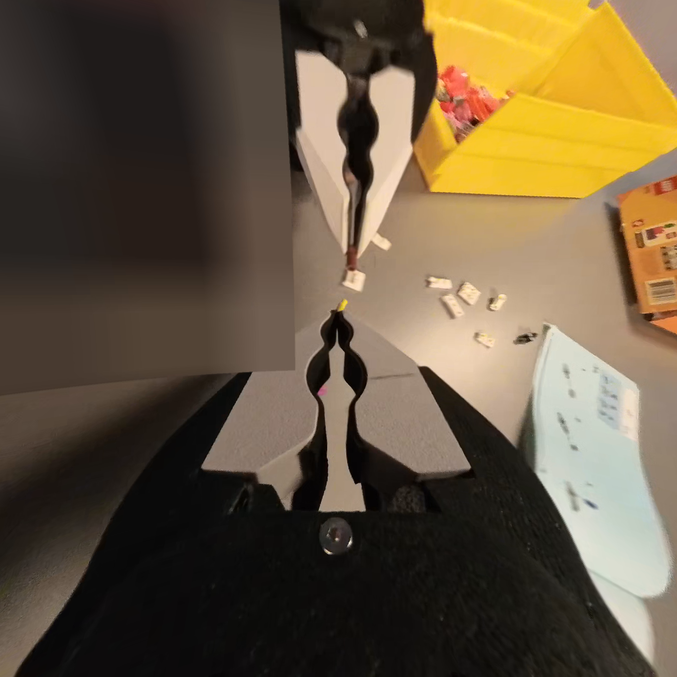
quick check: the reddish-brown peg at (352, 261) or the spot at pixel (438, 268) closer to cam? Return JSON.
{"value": "reddish-brown peg at (352, 261)"}
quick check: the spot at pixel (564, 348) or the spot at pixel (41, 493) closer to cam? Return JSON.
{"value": "spot at pixel (41, 493)"}
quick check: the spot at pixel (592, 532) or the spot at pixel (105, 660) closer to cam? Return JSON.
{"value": "spot at pixel (105, 660)"}
